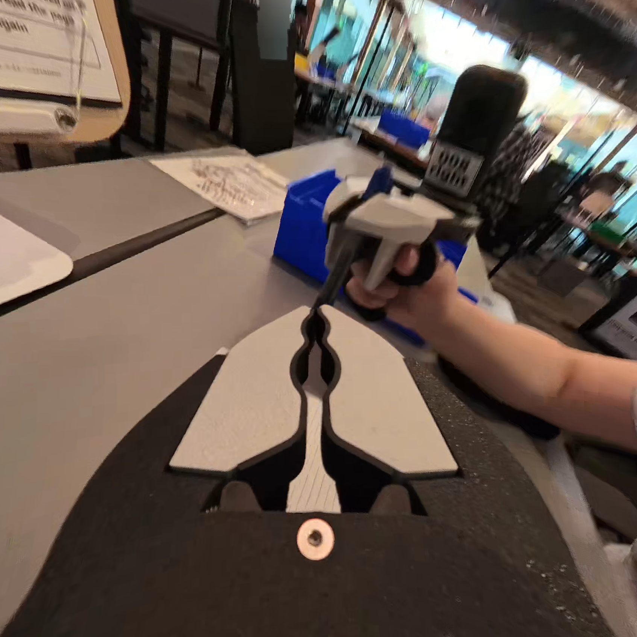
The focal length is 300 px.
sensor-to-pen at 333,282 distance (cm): 18
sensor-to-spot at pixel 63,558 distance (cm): 5
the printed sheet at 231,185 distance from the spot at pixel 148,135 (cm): 245
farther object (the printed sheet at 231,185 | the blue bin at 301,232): printed sheet
